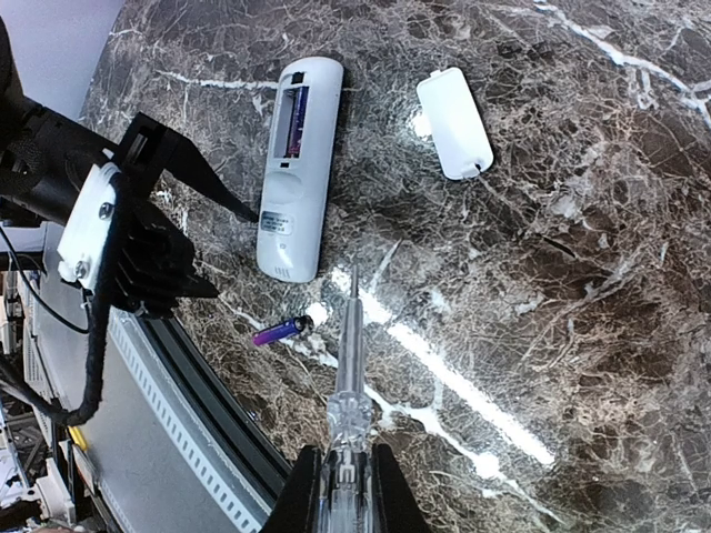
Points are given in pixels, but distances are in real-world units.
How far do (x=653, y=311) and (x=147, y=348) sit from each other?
418 millimetres

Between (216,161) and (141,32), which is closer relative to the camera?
(216,161)

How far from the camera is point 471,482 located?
0.183 metres

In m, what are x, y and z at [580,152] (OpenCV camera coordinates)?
(0.111, -0.054, 0.150)

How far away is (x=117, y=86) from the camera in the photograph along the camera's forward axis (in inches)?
16.39

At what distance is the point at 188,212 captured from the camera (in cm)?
31.1

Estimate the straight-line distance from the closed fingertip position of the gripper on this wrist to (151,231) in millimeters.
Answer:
96

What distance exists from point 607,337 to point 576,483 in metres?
0.080

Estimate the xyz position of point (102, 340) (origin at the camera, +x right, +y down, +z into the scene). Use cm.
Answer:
(-8.5, 2.6, 11.4)

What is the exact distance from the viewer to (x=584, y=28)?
140 millimetres

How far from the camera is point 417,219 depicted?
0.199 meters

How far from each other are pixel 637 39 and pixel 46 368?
106.4 cm

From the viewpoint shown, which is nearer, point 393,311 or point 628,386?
point 628,386

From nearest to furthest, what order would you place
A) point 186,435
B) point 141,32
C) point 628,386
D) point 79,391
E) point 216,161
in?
point 628,386 < point 216,161 < point 186,435 < point 141,32 < point 79,391

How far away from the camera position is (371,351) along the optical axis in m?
0.217

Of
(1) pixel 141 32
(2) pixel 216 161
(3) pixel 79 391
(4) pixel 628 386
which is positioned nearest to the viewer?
(4) pixel 628 386

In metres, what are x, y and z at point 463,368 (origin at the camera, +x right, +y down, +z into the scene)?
(0.062, 0.052, 0.187)

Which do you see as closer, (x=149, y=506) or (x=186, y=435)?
(x=186, y=435)

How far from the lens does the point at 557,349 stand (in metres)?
0.160

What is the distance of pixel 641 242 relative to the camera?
0.137 m

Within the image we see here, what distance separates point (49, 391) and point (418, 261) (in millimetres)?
937

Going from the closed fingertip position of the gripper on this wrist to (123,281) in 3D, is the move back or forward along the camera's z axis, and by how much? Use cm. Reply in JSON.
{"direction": "forward", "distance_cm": 2.5}

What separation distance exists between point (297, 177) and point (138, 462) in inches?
17.10

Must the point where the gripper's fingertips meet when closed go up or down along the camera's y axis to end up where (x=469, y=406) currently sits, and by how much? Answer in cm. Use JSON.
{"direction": "down", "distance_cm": 2.2}

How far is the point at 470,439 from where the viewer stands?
18.4 cm

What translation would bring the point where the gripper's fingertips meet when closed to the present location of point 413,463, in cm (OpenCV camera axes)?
(4.0, 6.4, 10.9)

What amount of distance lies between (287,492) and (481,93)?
192 millimetres
